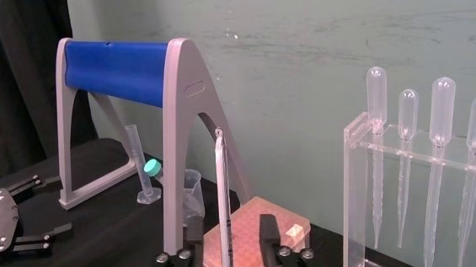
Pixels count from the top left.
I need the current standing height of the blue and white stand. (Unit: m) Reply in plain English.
The blue and white stand stands 0.269 metres high.

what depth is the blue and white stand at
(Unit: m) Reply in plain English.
The blue and white stand lies at roughly 0.330 metres from the camera.

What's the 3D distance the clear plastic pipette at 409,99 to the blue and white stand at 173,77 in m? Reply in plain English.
Going straight from the clear plastic pipette at 409,99 to the blue and white stand at 173,77 covers 0.208 metres.

